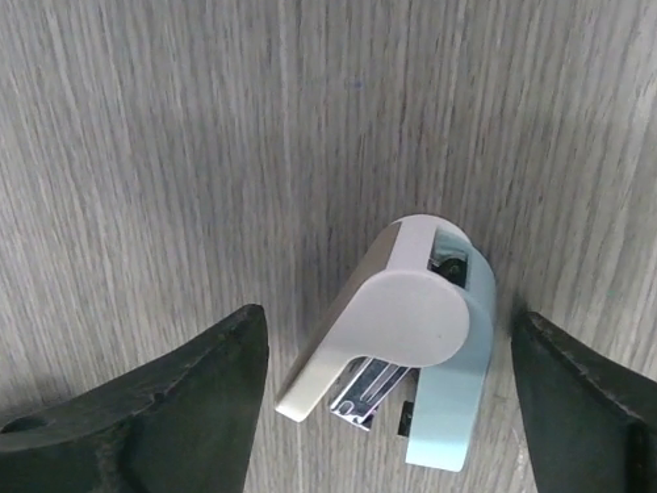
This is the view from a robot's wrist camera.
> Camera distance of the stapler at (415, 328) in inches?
4.7 in
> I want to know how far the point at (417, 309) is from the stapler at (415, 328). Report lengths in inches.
0.2 in
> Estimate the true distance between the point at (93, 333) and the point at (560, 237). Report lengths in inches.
5.7 in
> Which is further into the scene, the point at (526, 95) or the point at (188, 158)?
The point at (188, 158)
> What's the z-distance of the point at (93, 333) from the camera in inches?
7.4 in
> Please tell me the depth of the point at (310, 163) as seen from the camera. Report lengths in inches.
5.5 in
